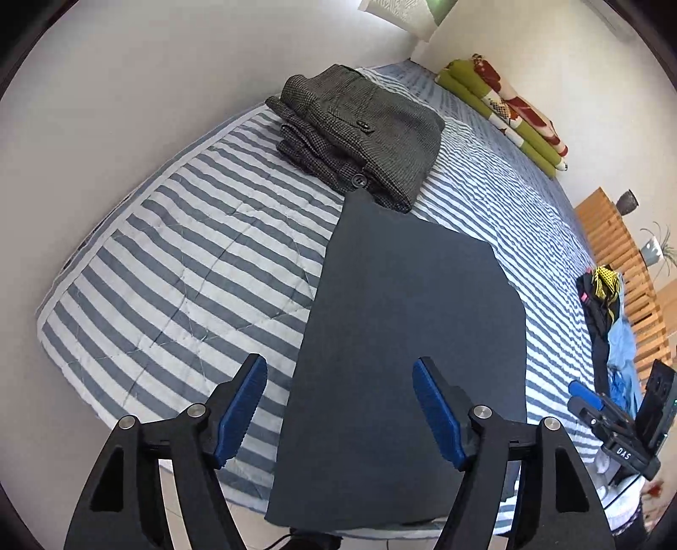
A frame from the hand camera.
> In terms of distance from the camera, by what margin does the spot at (x=367, y=148) exceed the folded dark-grey pants at (x=406, y=339) in inches? Roughly is fine. Number only.
2
> Tell me the distance from the viewpoint to the striped quilt at (x=191, y=275). [inches] Roughly is fine. Number only.
7
> How much more distant than the spot at (x=249, y=461) is the spot at (x=140, y=193) in inches? Roughly is fine. Number only.
2
> Distance from the folded dark-grey pants at (x=406, y=339) to the spot at (x=367, y=148) in inches? Roughly is fine. Number only.
8
> From the camera's point of view, is the spot at (x=473, y=198) or the spot at (x=311, y=357) farther away?
spot at (x=473, y=198)
> What distance is the spot at (x=498, y=204) from the camera at in inches? Roughly is fine. Number only.
17
> Tell me the distance from the viewpoint to the spot at (x=522, y=442). [inches] Roughly is fine. Number only.
2
